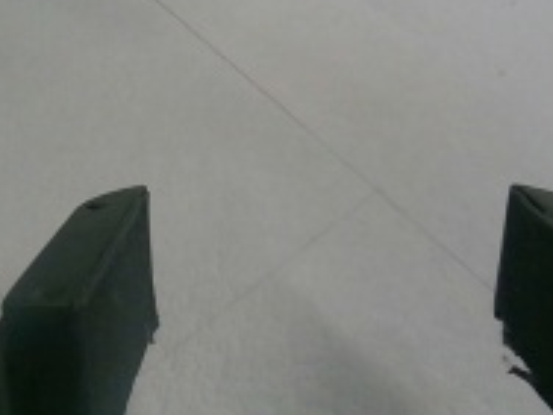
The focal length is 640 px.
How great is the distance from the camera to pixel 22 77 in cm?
19.6

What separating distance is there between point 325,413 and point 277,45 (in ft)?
0.380

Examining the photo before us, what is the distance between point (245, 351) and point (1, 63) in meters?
0.123

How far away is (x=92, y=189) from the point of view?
0.175m

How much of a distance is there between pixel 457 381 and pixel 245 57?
0.115 m

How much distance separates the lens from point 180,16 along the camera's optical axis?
21.2 centimetres

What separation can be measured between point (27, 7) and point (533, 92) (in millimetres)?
167

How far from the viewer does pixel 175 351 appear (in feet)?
0.494

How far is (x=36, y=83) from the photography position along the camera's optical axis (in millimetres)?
195

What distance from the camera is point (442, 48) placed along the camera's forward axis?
0.204m

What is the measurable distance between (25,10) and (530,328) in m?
0.191

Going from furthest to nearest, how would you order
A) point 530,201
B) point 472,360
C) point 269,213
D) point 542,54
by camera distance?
point 542,54 → point 269,213 → point 472,360 → point 530,201

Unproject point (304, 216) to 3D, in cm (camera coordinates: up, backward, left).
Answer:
(-0.2, -17.1, -0.7)

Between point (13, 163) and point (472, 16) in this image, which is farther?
point (472, 16)

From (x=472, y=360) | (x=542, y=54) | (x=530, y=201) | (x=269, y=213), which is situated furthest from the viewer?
(x=542, y=54)

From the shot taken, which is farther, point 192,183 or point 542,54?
point 542,54

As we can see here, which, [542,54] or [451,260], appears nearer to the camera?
[451,260]

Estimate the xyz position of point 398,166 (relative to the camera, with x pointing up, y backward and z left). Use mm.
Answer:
(12, -179, -34)

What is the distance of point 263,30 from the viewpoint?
0.682 feet

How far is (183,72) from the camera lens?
198 millimetres

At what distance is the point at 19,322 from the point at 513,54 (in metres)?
0.180

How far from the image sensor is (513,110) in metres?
0.190

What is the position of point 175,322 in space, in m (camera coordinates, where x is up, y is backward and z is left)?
(-0.028, -0.155, 0.024)
